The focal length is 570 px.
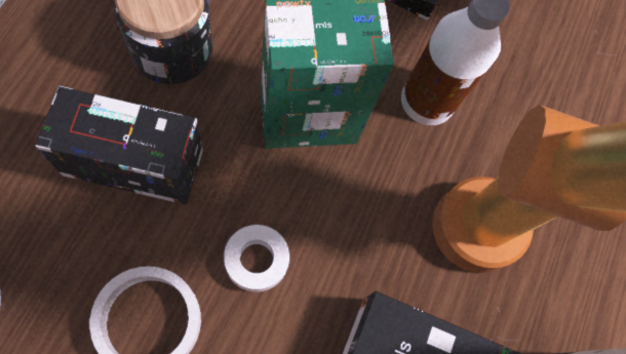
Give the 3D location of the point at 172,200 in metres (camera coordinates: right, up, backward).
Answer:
(-0.136, -0.023, -0.549)

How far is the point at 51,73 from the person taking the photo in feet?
1.918

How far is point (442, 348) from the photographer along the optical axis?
480 mm

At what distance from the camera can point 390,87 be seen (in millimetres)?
622

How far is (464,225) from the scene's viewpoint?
540mm

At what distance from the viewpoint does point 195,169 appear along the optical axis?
557 millimetres

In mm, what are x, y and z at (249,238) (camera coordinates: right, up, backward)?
(-59, -58, -531)

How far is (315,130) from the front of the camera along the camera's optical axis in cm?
55.2

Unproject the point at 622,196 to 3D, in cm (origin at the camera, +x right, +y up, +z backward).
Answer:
(16.1, -1.0, -30.1)

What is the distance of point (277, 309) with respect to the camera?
53.1cm

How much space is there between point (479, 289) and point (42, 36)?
51.7cm

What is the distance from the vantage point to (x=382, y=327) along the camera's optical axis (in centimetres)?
48.0

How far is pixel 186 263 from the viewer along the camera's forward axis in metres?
0.535
